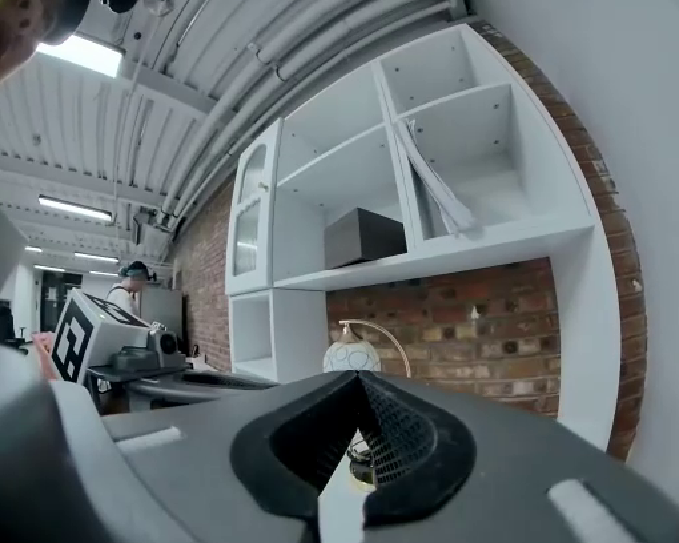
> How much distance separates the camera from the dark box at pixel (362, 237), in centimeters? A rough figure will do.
Roughly 35 centimeters.
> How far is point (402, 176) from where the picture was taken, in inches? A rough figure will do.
Roughly 14 inches.
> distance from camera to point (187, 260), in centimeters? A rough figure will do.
Roughly 245 centimeters.
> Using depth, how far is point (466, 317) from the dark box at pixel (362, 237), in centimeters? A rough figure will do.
Roughly 40 centimeters.
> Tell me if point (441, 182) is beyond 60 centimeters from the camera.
No.
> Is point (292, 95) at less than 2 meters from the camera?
Yes.
